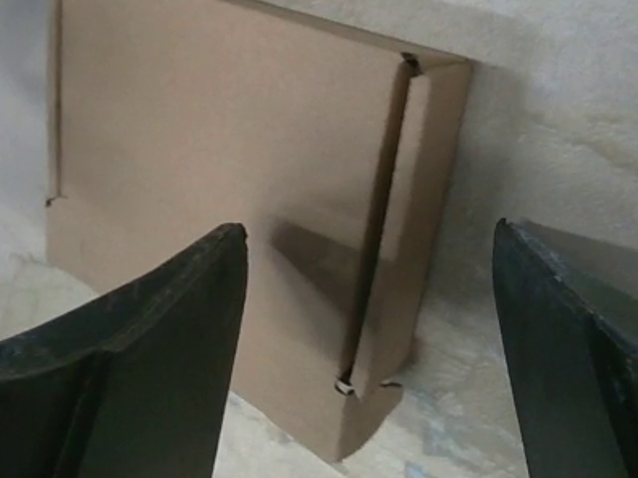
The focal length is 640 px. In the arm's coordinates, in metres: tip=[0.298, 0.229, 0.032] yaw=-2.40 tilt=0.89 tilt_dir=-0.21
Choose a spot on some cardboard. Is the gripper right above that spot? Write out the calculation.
Cardboard: pixel (210, 107)
Where the gripper would land: (367, 233)
Offset right in the picture ≈ -0.042 m
Offset up in the picture ≈ 0.028 m
Picture right, in the arm's axes = (cos(yaw), sin(yaw)) = (cos(-2.40), sin(-2.40)) = (-0.737, -0.675)
Picture up, in the arm's axes = (-sin(yaw), cos(yaw)) = (0.675, -0.737)
Move = offset right · picture right + offset up · picture up = -0.042 · (-0.737, -0.675) + 0.028 · (0.675, -0.737) = (0.050, 0.008) m
Target = tip + move = (0.298, 0.229) + (0.050, 0.008) = (0.348, 0.237) m
Length of the move = √(0.050² + 0.008²) = 0.051 m
Lined up (within 0.02 m)? 0.051 ≥ 0.02, so no
